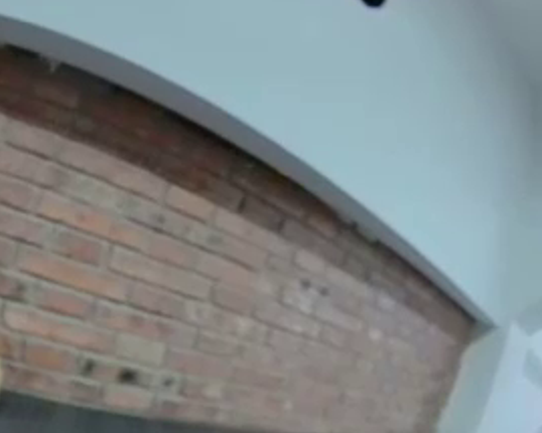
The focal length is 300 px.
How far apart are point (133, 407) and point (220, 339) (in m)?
0.25

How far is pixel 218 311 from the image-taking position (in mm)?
665

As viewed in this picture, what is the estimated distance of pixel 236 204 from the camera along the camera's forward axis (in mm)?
730

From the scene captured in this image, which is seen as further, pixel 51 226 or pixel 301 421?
pixel 301 421

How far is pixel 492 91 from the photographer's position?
4.329ft

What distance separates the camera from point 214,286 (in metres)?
0.67

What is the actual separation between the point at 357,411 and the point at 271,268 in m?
0.60

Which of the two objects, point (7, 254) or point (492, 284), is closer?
point (7, 254)

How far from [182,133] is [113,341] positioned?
1.531ft

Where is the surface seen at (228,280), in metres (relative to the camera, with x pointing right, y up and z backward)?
(-0.098, -0.145, -0.690)

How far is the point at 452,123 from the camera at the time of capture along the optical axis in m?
1.05

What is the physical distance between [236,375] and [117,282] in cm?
35.3

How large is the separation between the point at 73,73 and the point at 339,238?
759mm

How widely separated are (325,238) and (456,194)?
53.9cm

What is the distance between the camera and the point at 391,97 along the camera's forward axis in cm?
86.9

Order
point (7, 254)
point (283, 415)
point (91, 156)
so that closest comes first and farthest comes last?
1. point (7, 254)
2. point (91, 156)
3. point (283, 415)

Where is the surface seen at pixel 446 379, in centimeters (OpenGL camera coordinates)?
(83.9, -70.4, -115.7)

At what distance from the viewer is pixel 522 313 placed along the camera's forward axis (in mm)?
1158

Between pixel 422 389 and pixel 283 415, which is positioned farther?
pixel 422 389

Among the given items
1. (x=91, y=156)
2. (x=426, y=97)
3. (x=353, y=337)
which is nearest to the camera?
(x=91, y=156)

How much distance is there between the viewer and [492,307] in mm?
1150

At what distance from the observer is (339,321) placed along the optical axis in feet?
2.77

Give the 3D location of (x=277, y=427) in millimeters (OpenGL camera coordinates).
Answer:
(18, -567, -688)
